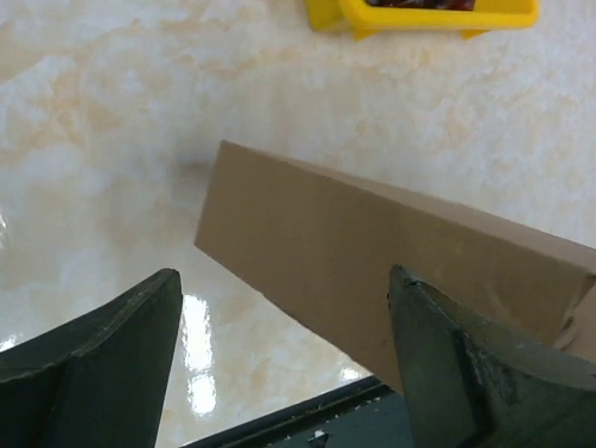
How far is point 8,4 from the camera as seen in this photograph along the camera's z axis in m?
0.241

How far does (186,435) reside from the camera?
0.300 meters

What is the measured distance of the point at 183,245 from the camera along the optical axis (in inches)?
11.78

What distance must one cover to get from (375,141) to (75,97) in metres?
0.240

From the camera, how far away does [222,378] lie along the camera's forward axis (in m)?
0.315

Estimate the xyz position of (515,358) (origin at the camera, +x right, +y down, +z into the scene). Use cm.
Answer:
(3.6, 2.2, 7.8)

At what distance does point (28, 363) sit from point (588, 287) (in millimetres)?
134

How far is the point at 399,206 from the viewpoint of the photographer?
0.169m

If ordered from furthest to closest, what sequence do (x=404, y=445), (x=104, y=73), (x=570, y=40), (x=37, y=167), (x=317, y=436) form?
(x=570, y=40) > (x=404, y=445) > (x=317, y=436) > (x=104, y=73) > (x=37, y=167)

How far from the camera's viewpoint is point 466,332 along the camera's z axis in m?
0.092

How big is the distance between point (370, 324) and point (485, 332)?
0.084m

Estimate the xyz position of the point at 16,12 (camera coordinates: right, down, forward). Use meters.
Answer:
(-0.152, -0.114, 0.243)

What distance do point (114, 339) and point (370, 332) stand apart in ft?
0.346

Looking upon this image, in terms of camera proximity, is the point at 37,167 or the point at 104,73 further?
the point at 104,73

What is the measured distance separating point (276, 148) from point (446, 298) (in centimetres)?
24.4

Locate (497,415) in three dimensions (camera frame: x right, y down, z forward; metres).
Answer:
(0.031, 0.030, 0.073)

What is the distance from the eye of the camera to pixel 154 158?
0.944 feet

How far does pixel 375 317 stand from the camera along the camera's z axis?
0.173 metres

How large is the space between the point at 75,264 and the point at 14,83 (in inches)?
4.09

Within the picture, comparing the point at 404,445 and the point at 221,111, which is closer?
the point at 221,111

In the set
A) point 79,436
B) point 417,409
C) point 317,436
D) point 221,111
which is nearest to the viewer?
point 79,436

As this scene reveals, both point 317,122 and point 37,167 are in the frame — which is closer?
point 37,167

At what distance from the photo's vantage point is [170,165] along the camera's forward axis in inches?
11.57
